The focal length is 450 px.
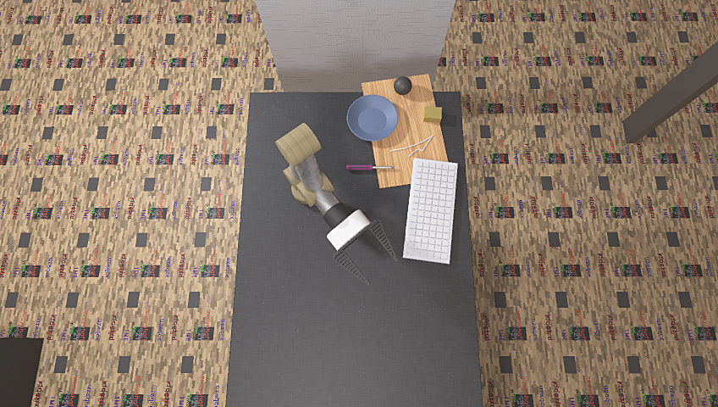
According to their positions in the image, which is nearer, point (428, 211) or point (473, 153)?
point (428, 211)

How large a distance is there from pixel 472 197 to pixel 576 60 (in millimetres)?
1002

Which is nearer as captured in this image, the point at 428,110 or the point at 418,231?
the point at 418,231

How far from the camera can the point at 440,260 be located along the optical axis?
1.26 meters

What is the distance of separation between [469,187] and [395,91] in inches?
39.62

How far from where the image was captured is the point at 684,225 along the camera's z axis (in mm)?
2211

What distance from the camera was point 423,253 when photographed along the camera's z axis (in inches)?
49.81

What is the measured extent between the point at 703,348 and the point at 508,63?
1653 millimetres

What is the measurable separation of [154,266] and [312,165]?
1539 millimetres

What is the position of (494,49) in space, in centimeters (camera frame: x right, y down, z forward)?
(75.0, -84.8, 250.6)

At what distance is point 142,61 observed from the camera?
2500 millimetres

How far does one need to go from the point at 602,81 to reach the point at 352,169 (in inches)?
71.31

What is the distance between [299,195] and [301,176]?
30.9cm

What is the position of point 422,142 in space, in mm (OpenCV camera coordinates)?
(194, -186, 1379)

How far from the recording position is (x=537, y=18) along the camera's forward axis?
256.4cm

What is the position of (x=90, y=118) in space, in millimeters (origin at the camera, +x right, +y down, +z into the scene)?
(-1421, -450, 2402)

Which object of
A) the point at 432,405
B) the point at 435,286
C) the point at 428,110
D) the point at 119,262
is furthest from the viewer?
the point at 119,262

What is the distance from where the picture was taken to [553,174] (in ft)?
7.52

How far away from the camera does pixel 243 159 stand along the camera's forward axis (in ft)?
7.63

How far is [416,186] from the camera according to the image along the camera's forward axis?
1.32 meters

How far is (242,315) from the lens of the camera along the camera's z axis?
1238 mm

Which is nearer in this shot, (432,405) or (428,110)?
(432,405)

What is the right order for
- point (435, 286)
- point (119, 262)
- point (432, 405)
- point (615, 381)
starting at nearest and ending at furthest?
point (432, 405) < point (435, 286) < point (615, 381) < point (119, 262)
